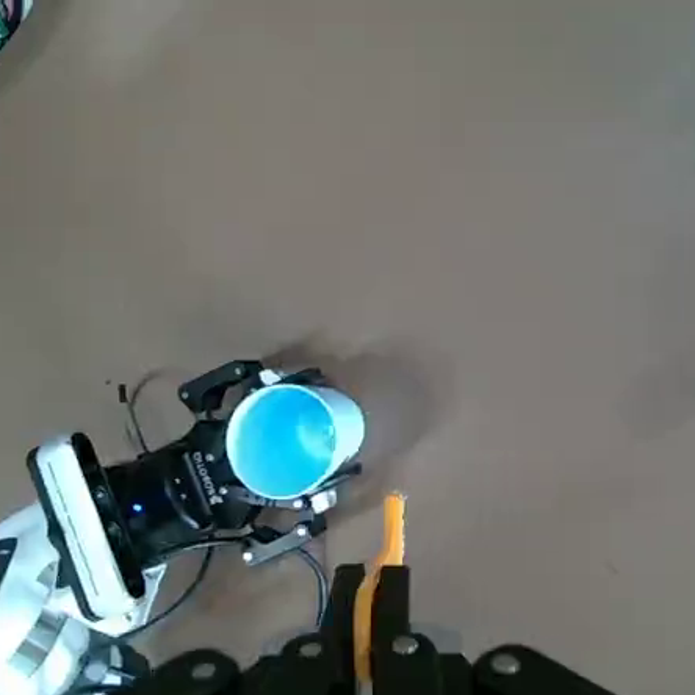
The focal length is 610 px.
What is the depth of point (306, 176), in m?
0.46
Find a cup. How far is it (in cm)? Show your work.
Position in the image: (291, 434)
Edges: (226, 442), (362, 442)
Size in the image = 362 − 226 = 136 px
True size ≈ 9.0 cm
Depth = focal length × true size / size in the image = 610 × 9.0 / 136 = 40.4 cm
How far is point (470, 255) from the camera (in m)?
0.43
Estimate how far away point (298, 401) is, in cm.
40.1
